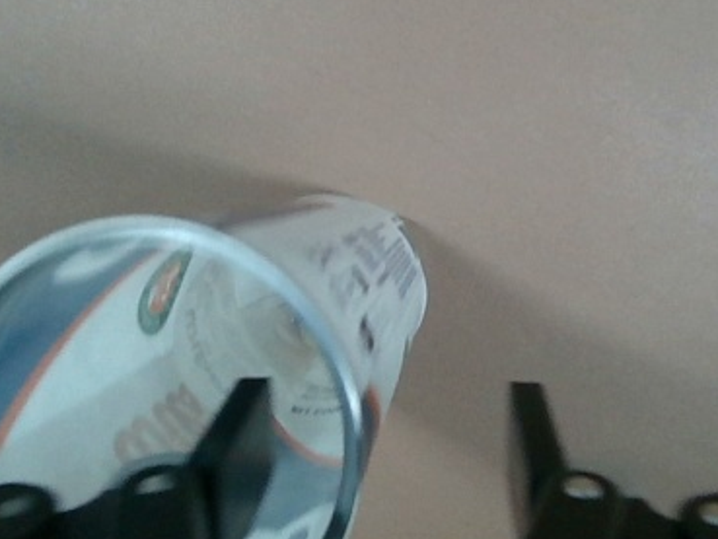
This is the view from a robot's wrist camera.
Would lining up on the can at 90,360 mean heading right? no
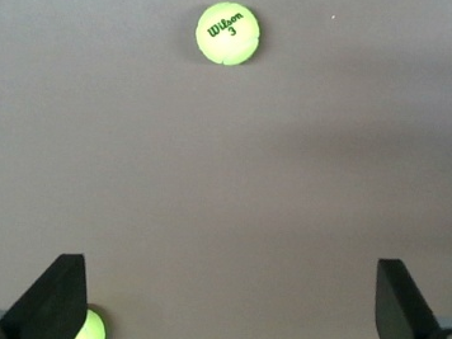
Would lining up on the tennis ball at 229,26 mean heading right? no
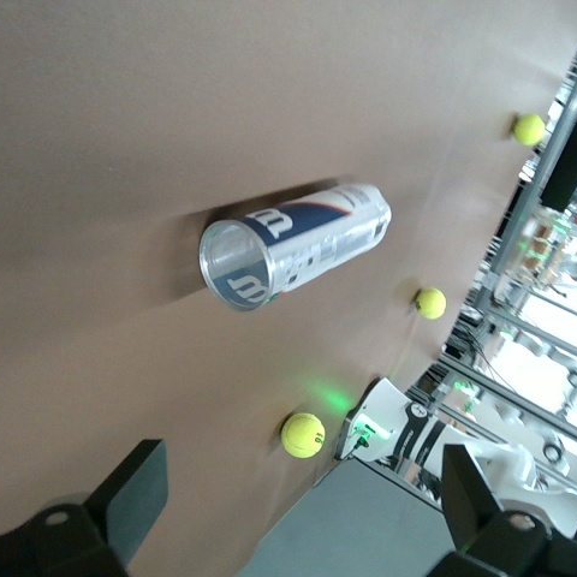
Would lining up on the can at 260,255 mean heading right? no
